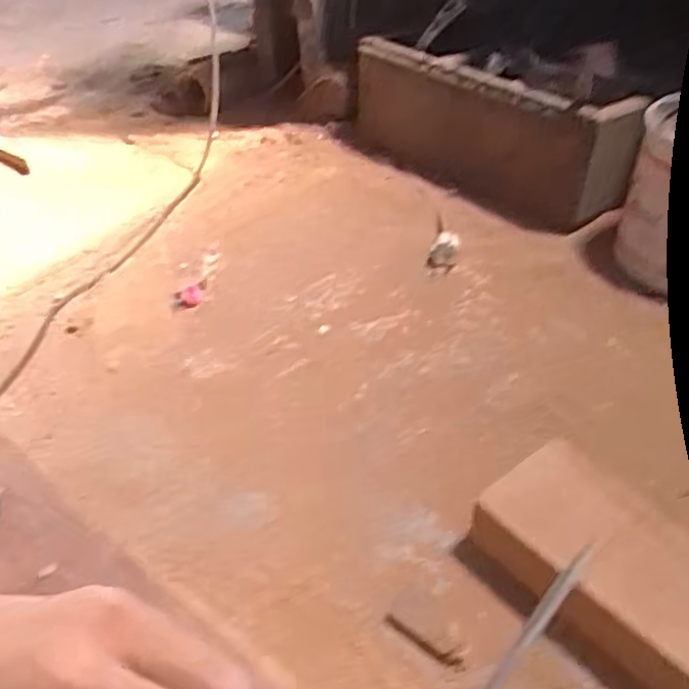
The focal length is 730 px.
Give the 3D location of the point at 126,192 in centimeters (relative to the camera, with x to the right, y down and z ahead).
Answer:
(-39.5, -27.7, 132.8)

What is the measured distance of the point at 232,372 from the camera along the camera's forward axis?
0.887m

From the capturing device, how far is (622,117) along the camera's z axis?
0.985 metres

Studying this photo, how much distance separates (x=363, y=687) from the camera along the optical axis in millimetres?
591

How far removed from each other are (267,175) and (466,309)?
0.488 m

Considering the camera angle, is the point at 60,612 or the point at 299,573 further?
the point at 299,573

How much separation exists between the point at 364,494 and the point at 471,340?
0.892 ft

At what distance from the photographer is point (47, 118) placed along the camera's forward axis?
5.242 feet

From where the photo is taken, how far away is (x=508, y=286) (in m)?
0.996

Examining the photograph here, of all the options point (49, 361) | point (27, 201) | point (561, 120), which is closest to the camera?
point (49, 361)

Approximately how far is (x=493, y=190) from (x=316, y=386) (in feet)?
1.646

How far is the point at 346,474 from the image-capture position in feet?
2.479

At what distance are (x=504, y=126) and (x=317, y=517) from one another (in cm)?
67.2

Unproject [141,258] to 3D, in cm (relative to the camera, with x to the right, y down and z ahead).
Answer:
(-30.7, -13.0, 110.5)

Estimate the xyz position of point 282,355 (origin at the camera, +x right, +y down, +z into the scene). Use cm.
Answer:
(-7.6, 1.3, 90.0)

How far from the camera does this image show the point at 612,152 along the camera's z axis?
1.015 meters

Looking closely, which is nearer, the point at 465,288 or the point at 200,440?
the point at 200,440

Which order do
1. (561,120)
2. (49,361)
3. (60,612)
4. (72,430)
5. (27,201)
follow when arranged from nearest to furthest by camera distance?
(60,612), (72,430), (49,361), (561,120), (27,201)

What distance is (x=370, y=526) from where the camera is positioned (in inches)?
27.54

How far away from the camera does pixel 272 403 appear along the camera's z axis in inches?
33.21

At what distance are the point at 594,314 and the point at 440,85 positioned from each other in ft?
1.496

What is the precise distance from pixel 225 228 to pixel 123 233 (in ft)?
0.506

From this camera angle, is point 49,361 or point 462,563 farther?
point 49,361
